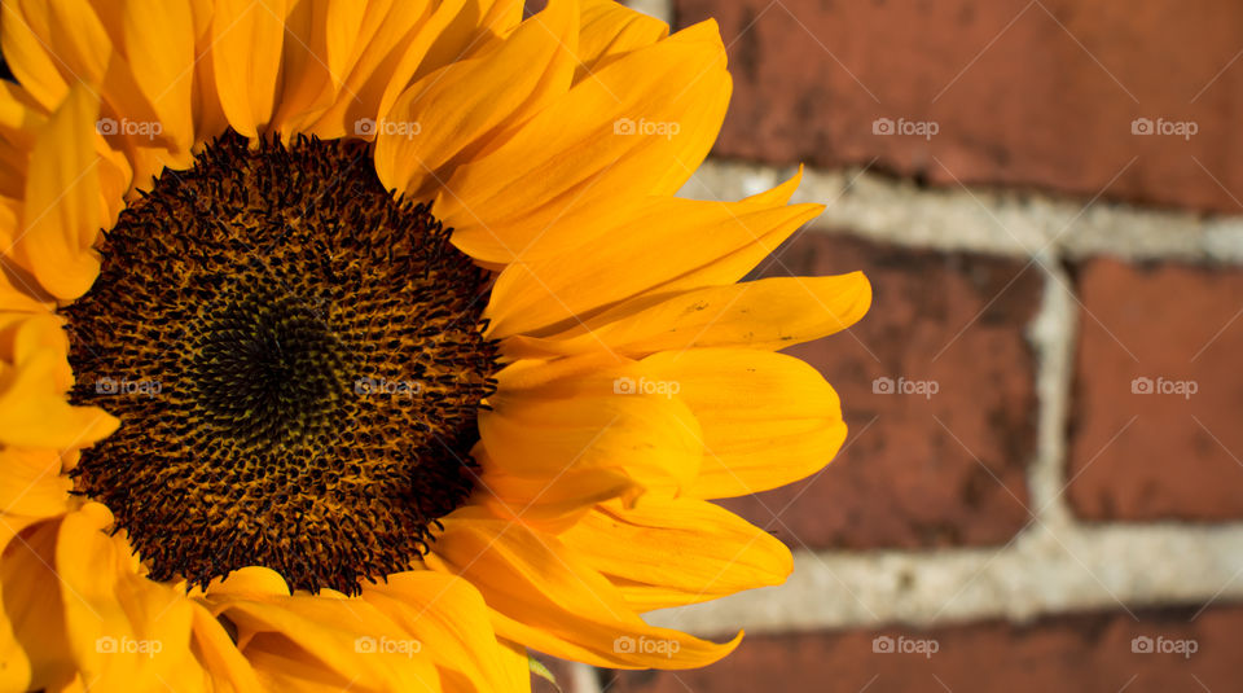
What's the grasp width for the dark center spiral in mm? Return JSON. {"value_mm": 70}
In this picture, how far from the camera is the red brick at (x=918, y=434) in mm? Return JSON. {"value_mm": 310}
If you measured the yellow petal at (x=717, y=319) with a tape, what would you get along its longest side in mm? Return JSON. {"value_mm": 57}
